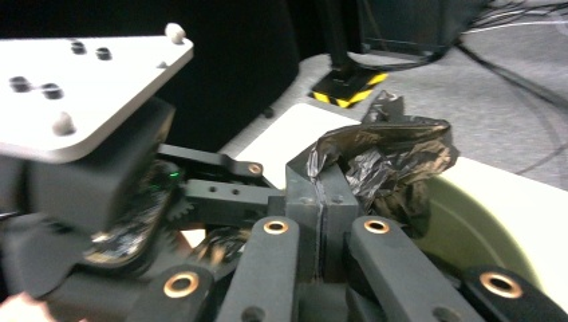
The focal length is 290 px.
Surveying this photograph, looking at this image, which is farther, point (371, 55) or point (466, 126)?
point (371, 55)

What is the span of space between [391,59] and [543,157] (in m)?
0.972

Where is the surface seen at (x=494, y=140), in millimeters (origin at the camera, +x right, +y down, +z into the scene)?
(875, -84, 1195)

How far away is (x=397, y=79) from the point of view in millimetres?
1645

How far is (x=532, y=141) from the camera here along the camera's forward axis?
1.138 meters

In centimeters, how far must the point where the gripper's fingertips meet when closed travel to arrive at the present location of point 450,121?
144.7

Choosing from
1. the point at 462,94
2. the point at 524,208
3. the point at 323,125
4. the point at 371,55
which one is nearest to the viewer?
the point at 524,208

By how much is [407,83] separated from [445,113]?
308 mm

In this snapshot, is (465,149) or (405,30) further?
(405,30)

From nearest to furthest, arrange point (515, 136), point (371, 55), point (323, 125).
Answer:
point (323, 125) < point (515, 136) < point (371, 55)

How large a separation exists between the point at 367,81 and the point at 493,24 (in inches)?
32.35

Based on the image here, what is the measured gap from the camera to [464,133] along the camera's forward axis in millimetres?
1263

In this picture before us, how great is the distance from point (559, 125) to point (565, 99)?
158mm

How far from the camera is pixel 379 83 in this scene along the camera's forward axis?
5.461ft

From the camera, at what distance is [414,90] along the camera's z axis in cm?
153.8

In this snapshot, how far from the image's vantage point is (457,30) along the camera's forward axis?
1.591 m

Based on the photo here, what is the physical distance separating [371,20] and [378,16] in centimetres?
4.9

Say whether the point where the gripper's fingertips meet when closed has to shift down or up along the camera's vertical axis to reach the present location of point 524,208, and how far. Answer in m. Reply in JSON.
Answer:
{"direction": "down", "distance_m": 0.055}

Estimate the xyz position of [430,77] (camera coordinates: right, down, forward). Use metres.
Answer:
(0.798, -0.452, 1.570)

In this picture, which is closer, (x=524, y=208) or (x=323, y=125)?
(x=524, y=208)

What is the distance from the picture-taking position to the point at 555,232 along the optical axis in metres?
0.345

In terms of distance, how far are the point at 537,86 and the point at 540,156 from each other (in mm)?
422

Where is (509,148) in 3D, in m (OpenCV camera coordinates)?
(0.902, -0.049, 1.152)

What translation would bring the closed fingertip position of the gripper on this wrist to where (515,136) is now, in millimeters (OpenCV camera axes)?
(936, -106, 1066)

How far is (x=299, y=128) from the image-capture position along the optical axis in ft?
2.054

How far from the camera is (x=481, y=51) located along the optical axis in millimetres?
1574
